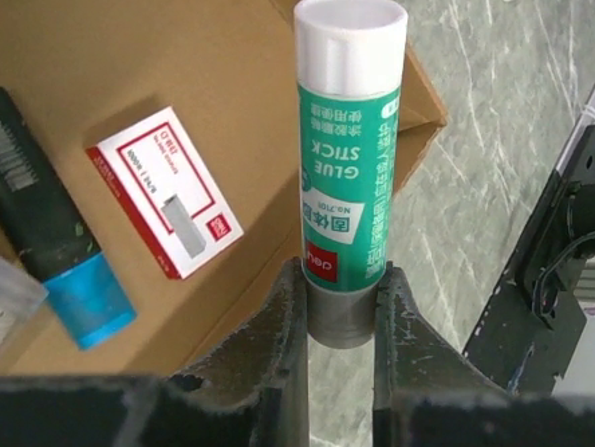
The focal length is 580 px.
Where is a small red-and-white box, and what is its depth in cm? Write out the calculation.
Pixel: (146, 160)
Edges: (127, 128), (209, 257)
Size in the image = sqrt((209 - 127)^2 + (257 - 128)^2) = 153 px
Actual size: about 6.7 cm
Distance = focal length * actual size / size in the image = 580 * 6.7 / 153 = 25.4 cm
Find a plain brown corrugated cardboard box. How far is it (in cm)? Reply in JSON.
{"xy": [115, 10], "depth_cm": 25.7}
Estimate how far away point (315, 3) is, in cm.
9.8
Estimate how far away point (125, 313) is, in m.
0.240
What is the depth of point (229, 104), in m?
0.294
